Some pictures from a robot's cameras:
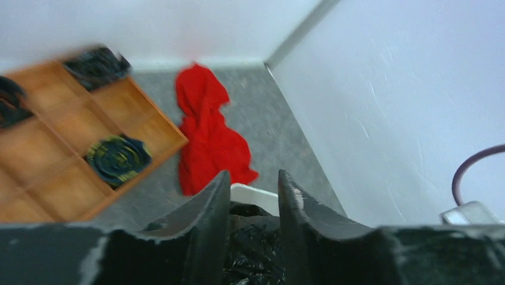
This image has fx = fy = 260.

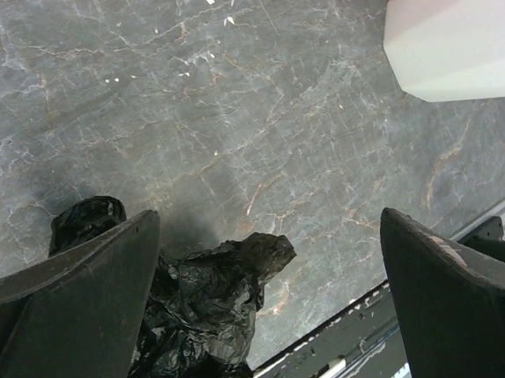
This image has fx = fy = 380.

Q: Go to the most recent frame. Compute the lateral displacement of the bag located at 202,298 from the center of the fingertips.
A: 41 mm to the left
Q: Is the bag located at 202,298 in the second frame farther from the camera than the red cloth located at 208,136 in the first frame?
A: No
